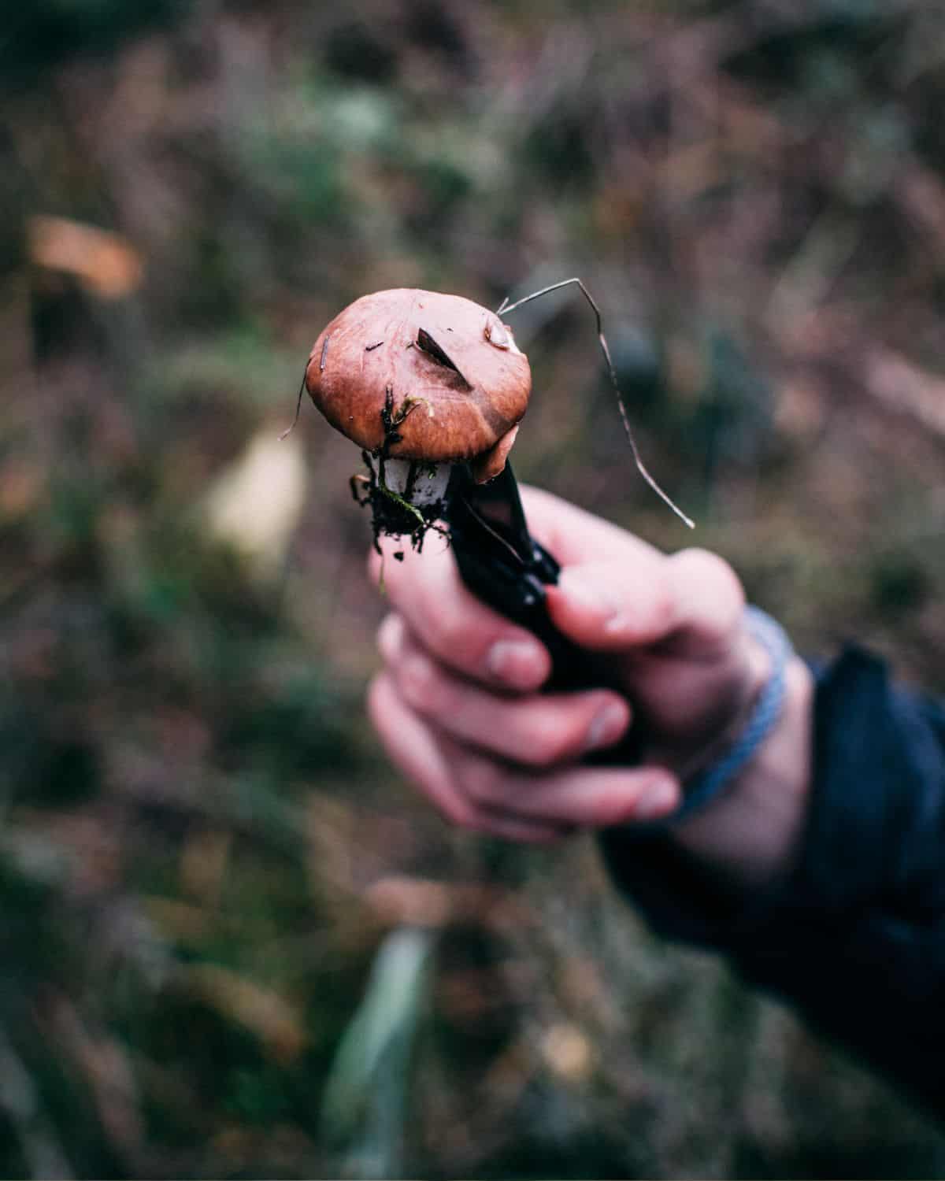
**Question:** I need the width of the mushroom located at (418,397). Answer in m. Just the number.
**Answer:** 0.047

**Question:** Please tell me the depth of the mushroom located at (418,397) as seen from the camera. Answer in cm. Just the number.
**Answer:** 24.2

